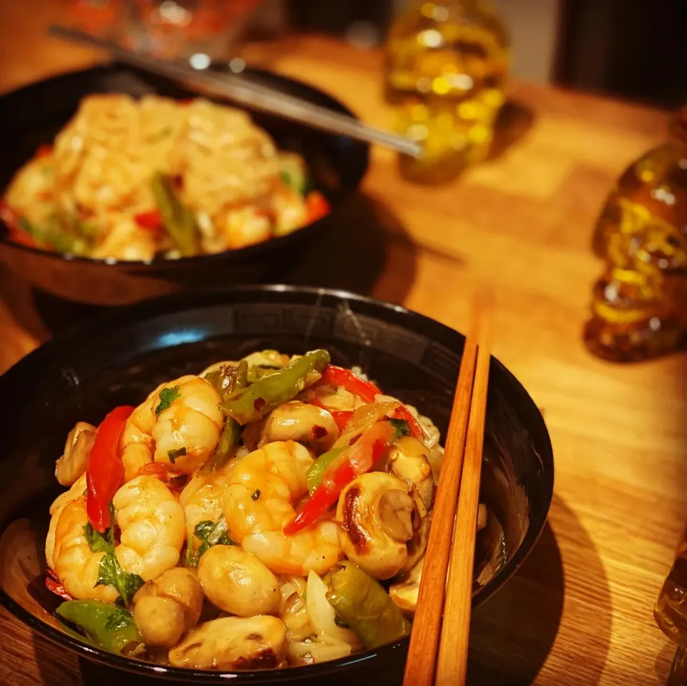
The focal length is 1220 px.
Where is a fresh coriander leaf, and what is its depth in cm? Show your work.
Pixel: (118, 578)
Edges: (100, 560), (134, 594)
Size in pixels = √((134 − 100)² + (594 − 560)²) = 48 px
Actual size ≈ 1.6 cm
Distance = focal length × actual size / size in pixels = 1220 × 1.6 / 48 = 40.7 cm
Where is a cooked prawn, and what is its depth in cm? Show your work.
Pixel: (134, 546)
Edges: (53, 566), (182, 509)
Size in pixels = √((182 − 53)² + (566 − 509)²) = 141 px
Actual size ≈ 4.9 cm
Distance = focal length × actual size / size in pixels = 1220 × 4.9 / 141 = 42.4 cm
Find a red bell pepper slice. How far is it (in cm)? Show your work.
Pixel: (106, 468)
Edges: (96, 529), (116, 408)
Size in pixels = √((116 − 96)² + (529 − 408)²) = 123 px
Actual size ≈ 4.5 cm
Distance = focal length × actual size / size in pixels = 1220 × 4.5 / 123 = 44.6 cm
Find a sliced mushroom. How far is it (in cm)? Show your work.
Pixel: (233, 645)
Edges: (169, 654), (285, 638)
Size in pixels = √((285 − 169)² + (654 − 638)²) = 117 px
Actual size ≈ 3.8 cm
Distance = focal length × actual size / size in pixels = 1220 × 3.8 / 117 = 39.6 cm
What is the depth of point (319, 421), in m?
0.44
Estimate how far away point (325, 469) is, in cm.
42.8
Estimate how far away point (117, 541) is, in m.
0.43
